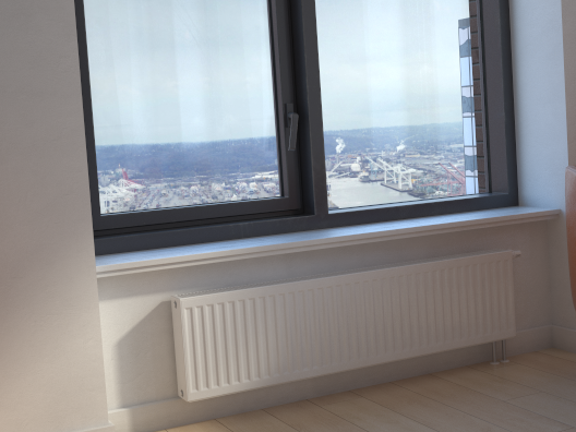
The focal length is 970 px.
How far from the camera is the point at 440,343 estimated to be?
374 centimetres

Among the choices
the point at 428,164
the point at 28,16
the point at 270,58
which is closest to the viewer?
the point at 28,16

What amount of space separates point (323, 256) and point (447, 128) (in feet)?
3.18

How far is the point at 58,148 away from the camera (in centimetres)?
306

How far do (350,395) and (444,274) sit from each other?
0.59 metres

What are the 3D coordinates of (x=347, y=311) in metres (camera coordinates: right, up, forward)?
(0.22, -0.35, 3.56)

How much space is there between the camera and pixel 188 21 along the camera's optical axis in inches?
145

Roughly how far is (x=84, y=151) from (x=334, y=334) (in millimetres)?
1123

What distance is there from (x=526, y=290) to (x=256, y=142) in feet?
4.26

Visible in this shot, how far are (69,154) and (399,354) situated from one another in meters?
1.44

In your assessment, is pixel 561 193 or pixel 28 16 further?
pixel 561 193

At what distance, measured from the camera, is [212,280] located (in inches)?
136

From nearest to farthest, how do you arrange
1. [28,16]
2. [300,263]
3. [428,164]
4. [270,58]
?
[28,16] → [300,263] → [270,58] → [428,164]

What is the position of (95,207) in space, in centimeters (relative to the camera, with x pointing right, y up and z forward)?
(-69, 3, 354)

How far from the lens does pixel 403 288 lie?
366 centimetres

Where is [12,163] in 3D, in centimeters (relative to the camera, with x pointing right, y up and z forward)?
(-83, 16, 300)

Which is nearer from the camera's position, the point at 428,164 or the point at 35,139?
the point at 35,139

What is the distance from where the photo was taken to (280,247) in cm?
346

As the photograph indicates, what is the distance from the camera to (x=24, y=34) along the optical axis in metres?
2.99

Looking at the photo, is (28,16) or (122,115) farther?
(122,115)

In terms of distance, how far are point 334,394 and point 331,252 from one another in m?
0.53

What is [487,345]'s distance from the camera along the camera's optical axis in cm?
395

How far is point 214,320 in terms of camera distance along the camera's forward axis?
3.35m
